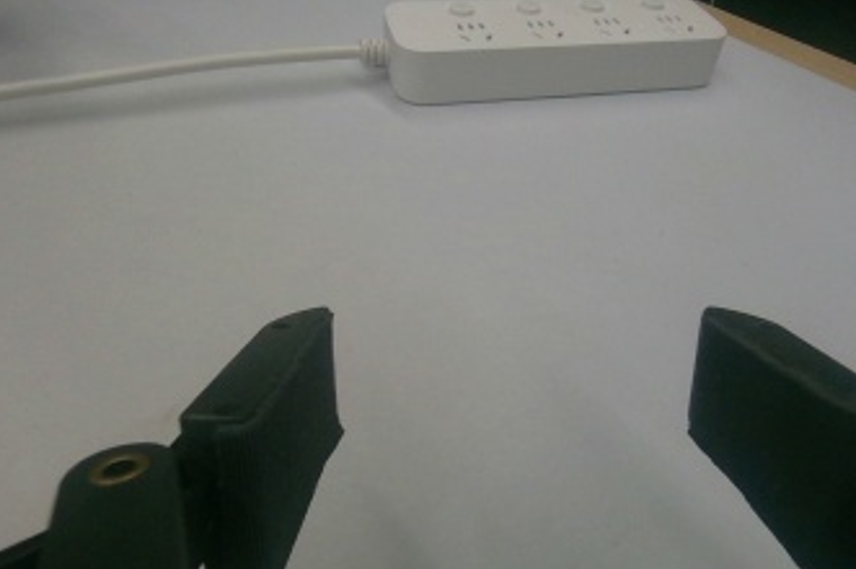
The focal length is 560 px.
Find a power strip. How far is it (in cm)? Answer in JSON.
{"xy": [552, 45], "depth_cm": 30.6}
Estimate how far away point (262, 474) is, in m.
0.069
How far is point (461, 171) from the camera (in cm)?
27.6
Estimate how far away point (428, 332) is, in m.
0.208
